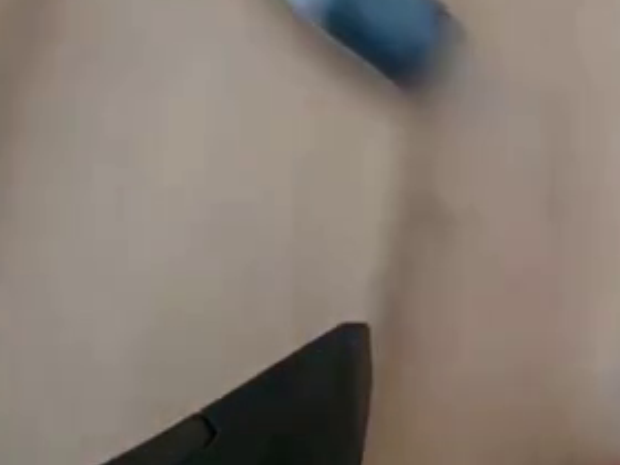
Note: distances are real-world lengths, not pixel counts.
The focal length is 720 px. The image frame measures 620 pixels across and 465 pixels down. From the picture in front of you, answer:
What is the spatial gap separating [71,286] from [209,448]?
7.4cm

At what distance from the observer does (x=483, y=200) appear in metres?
0.139

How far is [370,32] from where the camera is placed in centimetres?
13.0

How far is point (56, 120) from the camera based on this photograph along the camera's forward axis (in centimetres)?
14.3

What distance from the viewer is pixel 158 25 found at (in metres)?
0.147

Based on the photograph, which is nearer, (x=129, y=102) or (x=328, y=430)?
(x=328, y=430)

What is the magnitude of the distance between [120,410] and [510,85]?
0.314ft

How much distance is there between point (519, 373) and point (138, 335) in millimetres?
70

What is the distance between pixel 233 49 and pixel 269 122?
1.6 cm

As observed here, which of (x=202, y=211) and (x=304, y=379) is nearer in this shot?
(x=304, y=379)

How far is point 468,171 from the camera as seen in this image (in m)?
0.141

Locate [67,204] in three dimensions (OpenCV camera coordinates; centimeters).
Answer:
(-4.2, -0.5, 14.1)

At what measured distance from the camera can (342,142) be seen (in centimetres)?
14.2

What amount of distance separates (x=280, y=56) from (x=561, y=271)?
0.070 m

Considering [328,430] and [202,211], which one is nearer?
[328,430]

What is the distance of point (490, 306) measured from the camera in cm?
13.6

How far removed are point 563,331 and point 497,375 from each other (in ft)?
0.053

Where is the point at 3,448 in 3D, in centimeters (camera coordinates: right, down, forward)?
(-5.0, 3.6, 13.3)

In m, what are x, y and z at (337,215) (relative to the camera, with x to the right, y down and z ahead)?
(0.006, -0.003, 0.139)

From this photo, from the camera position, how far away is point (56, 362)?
0.136 meters

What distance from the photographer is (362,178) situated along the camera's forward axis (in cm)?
14.1
